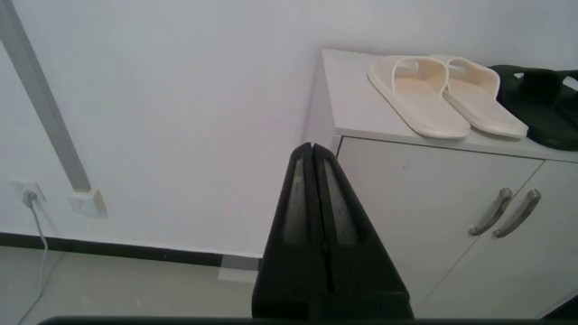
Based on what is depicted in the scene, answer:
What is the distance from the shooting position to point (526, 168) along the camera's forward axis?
294mm

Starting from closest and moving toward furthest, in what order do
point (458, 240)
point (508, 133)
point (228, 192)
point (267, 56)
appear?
point (508, 133)
point (458, 240)
point (267, 56)
point (228, 192)

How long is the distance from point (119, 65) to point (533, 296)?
76.0 centimetres

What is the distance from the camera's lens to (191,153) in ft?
1.891

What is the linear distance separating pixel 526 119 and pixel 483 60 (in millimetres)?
223

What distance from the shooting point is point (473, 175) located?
0.299 meters

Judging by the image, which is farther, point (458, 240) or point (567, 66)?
point (567, 66)

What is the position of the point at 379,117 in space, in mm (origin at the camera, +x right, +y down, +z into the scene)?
(91, -46, 283)

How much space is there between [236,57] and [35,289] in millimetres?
748

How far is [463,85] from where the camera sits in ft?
1.127

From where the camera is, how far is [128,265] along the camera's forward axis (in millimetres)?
764

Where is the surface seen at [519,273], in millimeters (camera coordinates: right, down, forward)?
(336, 155, 411)

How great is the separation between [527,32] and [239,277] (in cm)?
79.1

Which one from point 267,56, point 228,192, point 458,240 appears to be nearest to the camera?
point 458,240

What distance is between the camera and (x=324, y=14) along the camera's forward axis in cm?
43.2

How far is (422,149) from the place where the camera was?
27.6 centimetres

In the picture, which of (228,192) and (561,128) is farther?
(228,192)

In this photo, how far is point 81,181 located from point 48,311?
335mm

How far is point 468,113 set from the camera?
296mm

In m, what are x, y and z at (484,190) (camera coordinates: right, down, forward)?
(0.215, 0.027, 0.312)

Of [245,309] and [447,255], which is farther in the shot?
[245,309]

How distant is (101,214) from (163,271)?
0.213 metres

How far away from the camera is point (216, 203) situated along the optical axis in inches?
25.97
